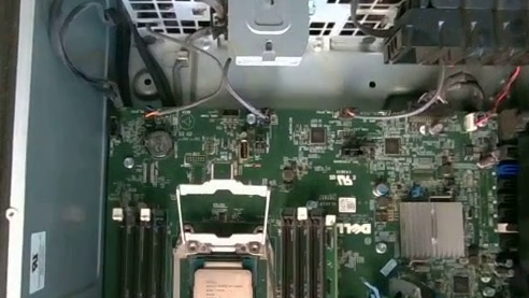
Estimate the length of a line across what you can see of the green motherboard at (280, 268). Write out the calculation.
Real span ≈ 30.9 cm
Endpoints: (105, 262), (507, 276)
Span in pixels = √((507 - 105)² + (276 - 262)²) = 402 px
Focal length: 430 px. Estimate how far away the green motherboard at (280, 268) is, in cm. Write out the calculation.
Depth = focal length · real span / span in pixels = 430 · 30.9 / 402 = 33.1 cm
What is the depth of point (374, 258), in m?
0.327
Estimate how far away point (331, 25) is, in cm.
32.7
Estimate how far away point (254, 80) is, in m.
0.354
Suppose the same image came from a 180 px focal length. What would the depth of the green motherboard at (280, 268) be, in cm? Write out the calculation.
Depth = focal length · real span / span in pixels = 180 · 30.9 / 402 = 13.8 cm
